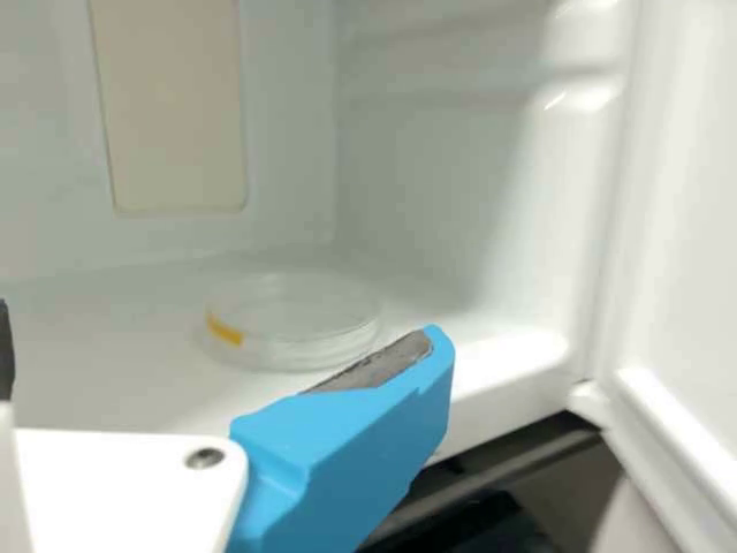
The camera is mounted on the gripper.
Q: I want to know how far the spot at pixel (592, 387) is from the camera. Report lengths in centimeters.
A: 27.4 centimeters
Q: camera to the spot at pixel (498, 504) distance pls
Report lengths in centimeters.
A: 26.5 centimeters
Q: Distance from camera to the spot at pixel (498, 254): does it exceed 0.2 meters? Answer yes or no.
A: yes
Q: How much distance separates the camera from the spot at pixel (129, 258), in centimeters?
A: 41.6 centimeters
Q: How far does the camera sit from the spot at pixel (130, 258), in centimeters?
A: 41.7 centimeters
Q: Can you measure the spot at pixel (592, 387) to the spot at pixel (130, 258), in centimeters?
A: 34.7 centimeters
